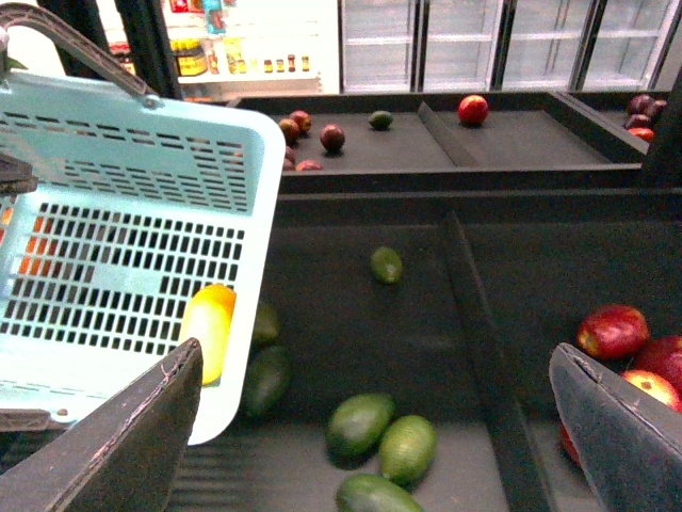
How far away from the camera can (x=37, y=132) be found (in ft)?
1.440

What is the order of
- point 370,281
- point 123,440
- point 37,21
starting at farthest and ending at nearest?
point 370,281, point 37,21, point 123,440

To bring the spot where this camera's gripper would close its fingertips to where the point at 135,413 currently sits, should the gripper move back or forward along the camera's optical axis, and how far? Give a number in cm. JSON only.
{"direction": "back", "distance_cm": 2.7}

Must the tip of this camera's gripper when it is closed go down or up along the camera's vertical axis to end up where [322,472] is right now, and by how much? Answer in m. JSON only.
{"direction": "down", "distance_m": 0.228}

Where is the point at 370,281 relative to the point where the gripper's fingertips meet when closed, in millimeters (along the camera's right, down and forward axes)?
(44, 14, 671)

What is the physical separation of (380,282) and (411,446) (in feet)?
1.129

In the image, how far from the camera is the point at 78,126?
1.389 ft

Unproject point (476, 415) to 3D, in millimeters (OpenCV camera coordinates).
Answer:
(177, 202, 554)

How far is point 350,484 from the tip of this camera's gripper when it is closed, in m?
0.401

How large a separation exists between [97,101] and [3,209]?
0.829ft

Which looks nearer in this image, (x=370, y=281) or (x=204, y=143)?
(x=204, y=143)

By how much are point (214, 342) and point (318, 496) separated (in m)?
0.210

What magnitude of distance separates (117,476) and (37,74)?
1.458 feet

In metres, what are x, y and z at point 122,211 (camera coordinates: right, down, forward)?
(-0.287, -0.065, 0.551)

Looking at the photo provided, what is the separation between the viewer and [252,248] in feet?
1.174

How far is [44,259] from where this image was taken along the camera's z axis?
538 mm

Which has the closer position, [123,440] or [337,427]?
[123,440]

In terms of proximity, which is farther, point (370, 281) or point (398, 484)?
point (370, 281)

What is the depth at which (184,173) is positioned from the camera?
0.482m

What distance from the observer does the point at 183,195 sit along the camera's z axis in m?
0.532

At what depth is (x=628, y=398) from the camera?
79 mm

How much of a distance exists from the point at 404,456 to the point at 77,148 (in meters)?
0.492

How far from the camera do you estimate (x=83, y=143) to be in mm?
449

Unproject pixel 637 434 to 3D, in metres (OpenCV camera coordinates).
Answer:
(0.052, 0.031, 0.074)

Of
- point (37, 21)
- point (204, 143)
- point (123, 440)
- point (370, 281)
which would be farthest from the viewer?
point (370, 281)

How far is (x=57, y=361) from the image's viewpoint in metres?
0.495
